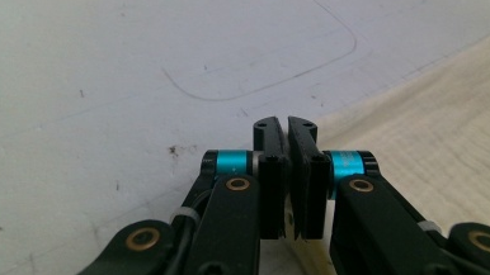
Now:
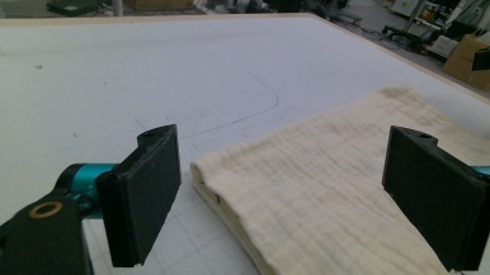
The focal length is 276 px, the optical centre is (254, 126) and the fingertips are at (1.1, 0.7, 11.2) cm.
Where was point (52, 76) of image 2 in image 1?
[55, 5]
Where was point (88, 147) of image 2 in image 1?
[99, 113]
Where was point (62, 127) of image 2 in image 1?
[66, 82]
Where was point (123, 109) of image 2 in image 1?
[147, 55]
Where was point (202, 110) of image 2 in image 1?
[253, 57]
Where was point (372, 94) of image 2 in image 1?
out of view
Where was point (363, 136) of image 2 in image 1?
out of view
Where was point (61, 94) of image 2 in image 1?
[66, 31]
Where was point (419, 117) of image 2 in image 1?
out of view
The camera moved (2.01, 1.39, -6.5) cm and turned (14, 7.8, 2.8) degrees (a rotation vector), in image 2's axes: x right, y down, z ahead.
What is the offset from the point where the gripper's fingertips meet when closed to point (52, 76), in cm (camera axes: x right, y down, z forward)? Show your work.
In image 1: (55, 5)
Lens distortion: small
With the camera's turn undone = (55, 5) rotated by (-14, -7.8, -2.8) degrees = (5, 81)
Parallax in x = 5 − 52 = -47 px
Pixels from centre = 5 − 254 = -249 px
Depth = (focal length × move right − pixels from centre × move ahead) / parallax = (276 × 2.01 − (-249) × (-6.5)) / (-47) = (554.76 − 1618.5) / (-47) = -1063.74 / (-47) = 22.6 cm
Right of the camera ≈ -16.7 cm
Down from the camera ≈ -4.2 cm
From the fingertips = (right, down, depth) − fingertips = (-16.7, -4.2, 22.6) − (1.1, 0.7, 11.2) = (-17.8, -4.9, 11.4) cm
Between the fingers? no
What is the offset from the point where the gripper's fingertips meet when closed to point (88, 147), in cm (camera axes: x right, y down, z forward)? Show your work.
In image 1: (99, 113)
Lens distortion: small
With the camera's turn undone = (99, 113) rotated by (-14, -7.8, -2.8) degrees = (42, 193)
Parallax in x = 42 − 88 = -46 px
Pixels from centre = 42 − 254 = -212 px
Depth = (focal length × move right − pixels from centre × move ahead) / parallax = (276 × 2.01 − (-212) × (-6.5)) / (-46) = (554.76 − 1378) / (-46) = -823.24 / (-46) = 17.9 cm
Right of the camera = (x − centre x) × depth / focal length = (88 − 254) × 17.9 / 276 = -10.8 cm
Down from the camera = (y − centre y) × depth / focal length = (147 − 126) × 17.9 / 276 = 1.4 cm
From the fingertips = (right, down, depth) − fingertips = (-10.8, 1.4, 17.9) − (1.1, 0.7, 11.2) = (-11.9, 0.7, 6.7) cm
Between the fingers? no
